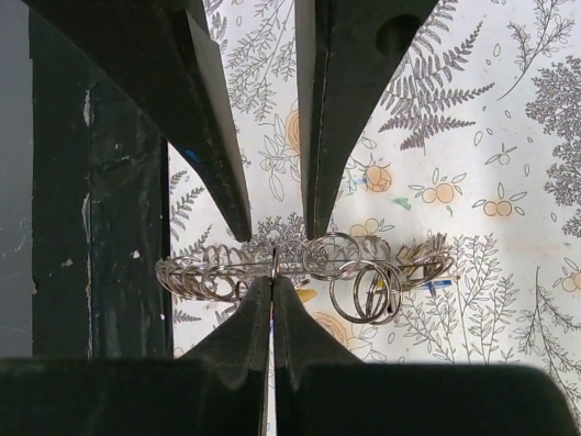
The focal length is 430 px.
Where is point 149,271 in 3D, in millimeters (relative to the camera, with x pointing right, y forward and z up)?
(-107, 323, -41)

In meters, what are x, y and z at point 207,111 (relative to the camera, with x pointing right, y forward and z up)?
(-0.018, 0.094, 0.023)

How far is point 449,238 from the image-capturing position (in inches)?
10.97

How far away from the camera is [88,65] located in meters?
0.357

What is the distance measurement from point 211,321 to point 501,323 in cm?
19.1

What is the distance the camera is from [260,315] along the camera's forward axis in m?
0.104

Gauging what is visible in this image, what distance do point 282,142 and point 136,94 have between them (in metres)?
0.229

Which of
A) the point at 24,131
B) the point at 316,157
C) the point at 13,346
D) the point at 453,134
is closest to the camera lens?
the point at 316,157

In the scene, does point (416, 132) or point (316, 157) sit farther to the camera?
point (416, 132)

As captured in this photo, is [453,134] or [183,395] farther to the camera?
[453,134]

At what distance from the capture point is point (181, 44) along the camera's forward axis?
0.078 meters

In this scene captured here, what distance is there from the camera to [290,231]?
0.991 ft

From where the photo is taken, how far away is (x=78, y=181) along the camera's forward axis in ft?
1.133

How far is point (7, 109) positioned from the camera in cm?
37.1

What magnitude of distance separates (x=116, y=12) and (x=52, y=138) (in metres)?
0.339

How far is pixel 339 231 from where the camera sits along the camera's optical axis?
0.295 m

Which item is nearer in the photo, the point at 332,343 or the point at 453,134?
the point at 332,343

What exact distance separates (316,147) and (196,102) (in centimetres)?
3.2

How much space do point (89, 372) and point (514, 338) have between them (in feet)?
0.930

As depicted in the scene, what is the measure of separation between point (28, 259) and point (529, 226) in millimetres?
375

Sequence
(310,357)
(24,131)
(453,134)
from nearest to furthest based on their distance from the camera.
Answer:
(310,357) → (453,134) → (24,131)

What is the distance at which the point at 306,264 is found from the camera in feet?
0.968

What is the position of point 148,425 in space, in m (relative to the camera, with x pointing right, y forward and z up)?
(-0.010, 0.030, -0.015)
